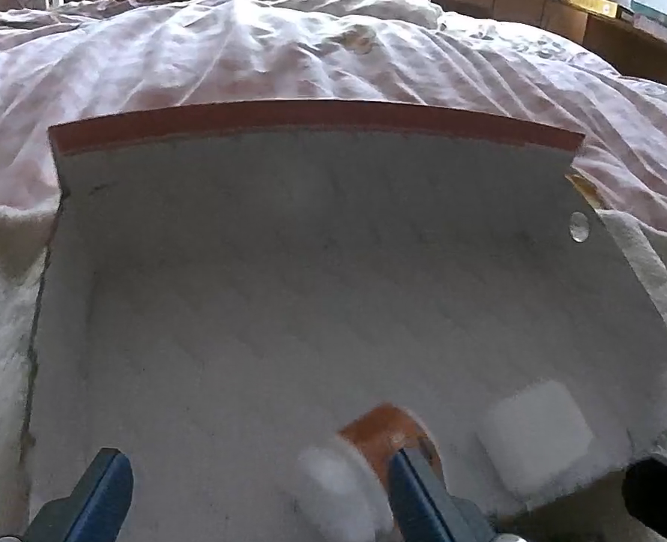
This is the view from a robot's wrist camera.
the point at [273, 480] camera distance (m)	0.164
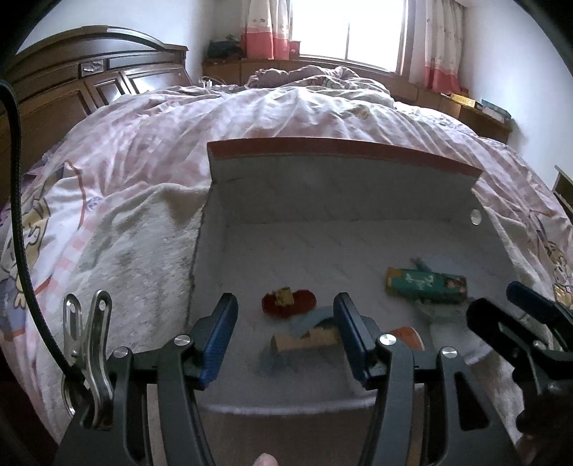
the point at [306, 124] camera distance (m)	0.358
